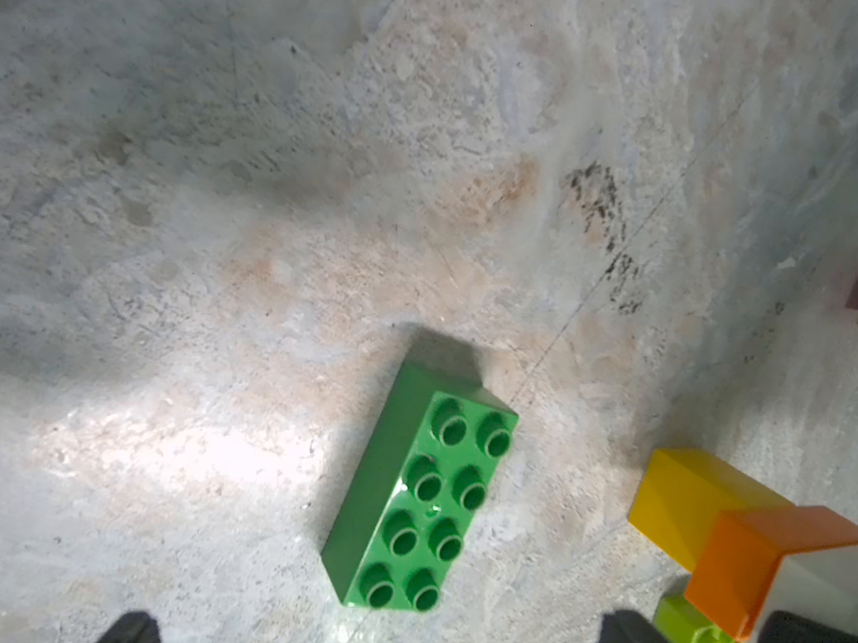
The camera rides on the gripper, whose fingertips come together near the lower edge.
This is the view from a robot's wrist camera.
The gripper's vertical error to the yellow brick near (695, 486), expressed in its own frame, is 5.4 cm down.
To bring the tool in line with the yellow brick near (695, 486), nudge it right.
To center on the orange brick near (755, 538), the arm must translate right.
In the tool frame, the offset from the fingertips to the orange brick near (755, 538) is 11.4 cm right, 4.4 cm down and 6.0 cm forward.
